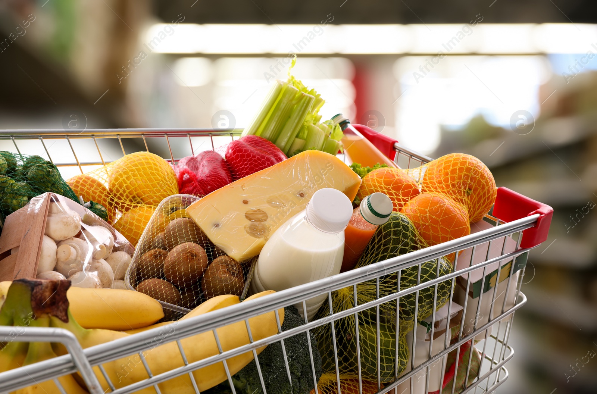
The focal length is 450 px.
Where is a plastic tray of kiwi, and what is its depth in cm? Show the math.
Location: (183, 262)
Edges: (144, 231), (243, 298)
Span in pixels = √((243 − 144)² + (298 − 231)²) = 120 px
Actual span ≈ 13.6 cm
Distance from the camera = focal length × actual span / span in pixels = 450 × 13.6 / 120 = 51.0 cm
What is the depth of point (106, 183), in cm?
66.0
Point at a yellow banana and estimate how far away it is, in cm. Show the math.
Location: (196, 312)
Edges: (127, 333), (272, 291)
Span in pixels = √((272 − 127)² + (333 − 291)²) = 151 px
Actual span ≈ 14.1 cm
Distance from the camera = focal length × actual span / span in pixels = 450 × 14.1 / 151 = 42.0 cm
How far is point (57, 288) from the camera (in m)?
0.335
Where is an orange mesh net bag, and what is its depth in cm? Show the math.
Location: (437, 181)
Edges: (363, 181), (494, 184)
Span in pixels = √((494 − 363)² + (184 − 181)²) = 131 px
Actual span ≈ 18.5 cm
Distance from the camera = focal length × actual span / span in pixels = 450 × 18.5 / 131 = 63.5 cm
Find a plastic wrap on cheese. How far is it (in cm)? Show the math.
Location: (268, 200)
Edges: (203, 231), (346, 165)
Span in pixels = √((346 − 203)² + (231 − 165)²) = 157 px
Actual span ≈ 20.2 cm
Distance from the camera = focal length × actual span / span in pixels = 450 × 20.2 / 157 = 57.9 cm
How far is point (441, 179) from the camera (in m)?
0.635
